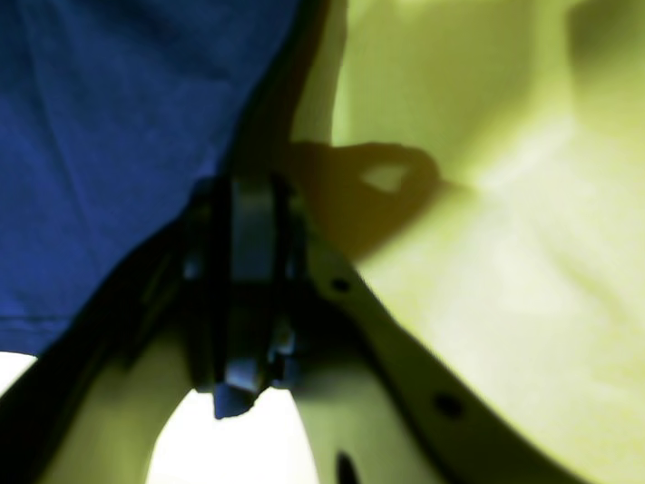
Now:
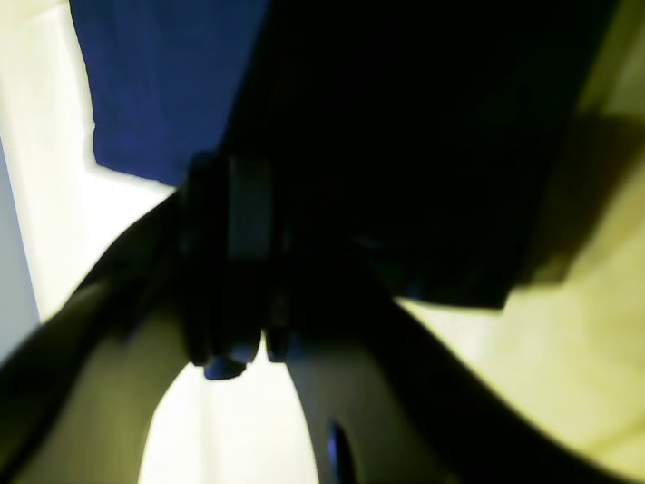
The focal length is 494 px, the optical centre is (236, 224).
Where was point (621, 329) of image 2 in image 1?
out of view
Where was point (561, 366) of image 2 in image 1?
[604, 426]
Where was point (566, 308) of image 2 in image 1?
[589, 351]
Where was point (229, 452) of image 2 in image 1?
out of view
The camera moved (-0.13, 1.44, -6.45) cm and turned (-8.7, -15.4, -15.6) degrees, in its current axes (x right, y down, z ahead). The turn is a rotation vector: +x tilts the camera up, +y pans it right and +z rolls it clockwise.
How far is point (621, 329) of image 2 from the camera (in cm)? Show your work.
Same point in image 1: out of view, so can't triangulate
Depth by eye ≈ 15.9 cm
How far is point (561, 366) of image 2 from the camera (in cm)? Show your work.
Same point in image 1: (604, 426)
Lens distortion: small
Without the rotation = (604, 426) rotated by (8.7, 15.4, 15.6) degrees = (744, 509)
Disparity in x = 744 − 561 = 183 px
Pixels from centre = 744 − 236 = 508 px
Depth = (focal length × move right − pixels from centre × move ahead) / disparity = (494 × (-0.13) − 508 × (-6.45)) / 183 = (-64.22 − (-3276.6)) / 183 = 3212.38 / 183 = 17.6 cm
